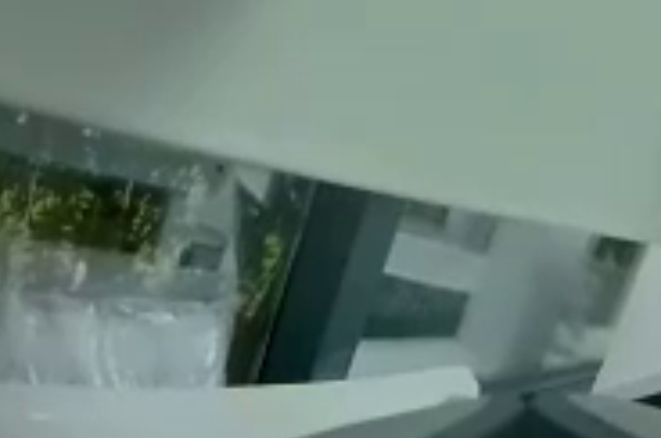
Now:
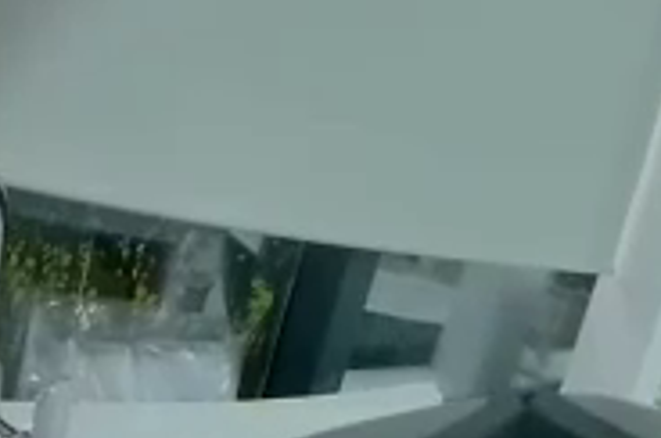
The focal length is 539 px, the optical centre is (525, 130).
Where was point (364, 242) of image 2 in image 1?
[384, 186]
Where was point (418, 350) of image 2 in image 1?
[442, 320]
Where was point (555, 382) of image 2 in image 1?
[592, 362]
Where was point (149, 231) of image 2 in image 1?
[149, 173]
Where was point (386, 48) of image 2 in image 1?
out of view
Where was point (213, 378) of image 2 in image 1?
[197, 345]
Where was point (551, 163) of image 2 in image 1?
[609, 110]
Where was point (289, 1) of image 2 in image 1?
out of view
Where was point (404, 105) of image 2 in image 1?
[440, 17]
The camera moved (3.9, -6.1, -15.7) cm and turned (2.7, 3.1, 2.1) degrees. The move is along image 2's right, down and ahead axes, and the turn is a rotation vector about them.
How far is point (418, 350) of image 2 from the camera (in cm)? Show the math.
Same point in image 1: (442, 320)
Lens distortion: too large to triangulate
Depth by eye ≈ 168.6 cm
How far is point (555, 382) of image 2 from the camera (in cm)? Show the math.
Same point in image 1: (592, 362)
Lens distortion: too large to triangulate
Depth by eye ≈ 191.9 cm
